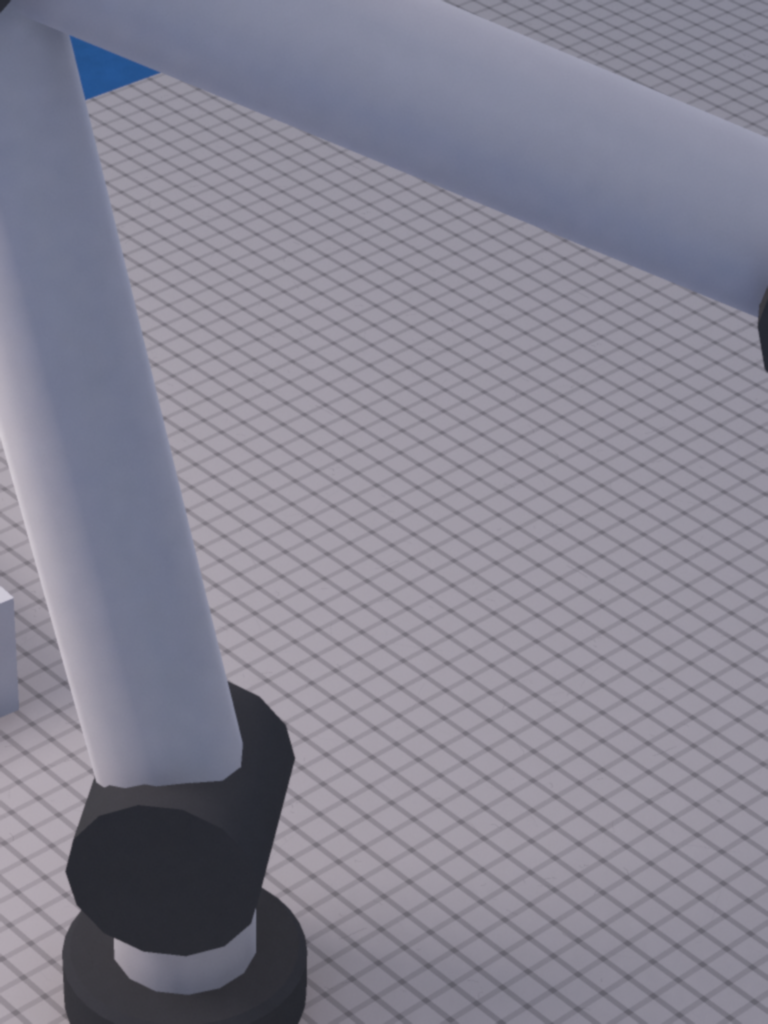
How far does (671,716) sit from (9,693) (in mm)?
359

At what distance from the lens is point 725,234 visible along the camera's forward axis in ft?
4.061

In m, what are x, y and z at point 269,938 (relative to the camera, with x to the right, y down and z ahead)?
(-0.055, 0.205, 1.519)

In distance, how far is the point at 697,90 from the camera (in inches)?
92.10

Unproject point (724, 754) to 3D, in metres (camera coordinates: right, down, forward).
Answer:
(0.183, 0.130, 1.699)

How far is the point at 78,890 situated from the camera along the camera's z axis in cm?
143.8

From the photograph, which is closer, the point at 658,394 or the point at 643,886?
the point at 643,886

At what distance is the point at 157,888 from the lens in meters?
1.431

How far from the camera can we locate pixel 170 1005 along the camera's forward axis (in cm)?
147.9

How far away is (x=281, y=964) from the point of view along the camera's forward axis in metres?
1.504

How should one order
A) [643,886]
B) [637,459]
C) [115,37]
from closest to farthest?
[115,37], [643,886], [637,459]

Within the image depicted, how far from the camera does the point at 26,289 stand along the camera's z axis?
127.7 cm

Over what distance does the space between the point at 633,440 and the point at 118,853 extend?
24.63 inches

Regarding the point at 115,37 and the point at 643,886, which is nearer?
the point at 115,37

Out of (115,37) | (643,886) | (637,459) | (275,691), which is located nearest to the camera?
(115,37)

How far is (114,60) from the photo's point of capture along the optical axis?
4.154 metres

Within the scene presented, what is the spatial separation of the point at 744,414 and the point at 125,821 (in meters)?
0.690

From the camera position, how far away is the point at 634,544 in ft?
6.095

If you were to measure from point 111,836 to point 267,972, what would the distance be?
0.129 metres

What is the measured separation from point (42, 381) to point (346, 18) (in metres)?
0.205

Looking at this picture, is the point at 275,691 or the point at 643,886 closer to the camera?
the point at 643,886

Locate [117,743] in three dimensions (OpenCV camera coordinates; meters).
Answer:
(-0.118, 0.103, 1.406)

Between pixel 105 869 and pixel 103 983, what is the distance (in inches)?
3.42
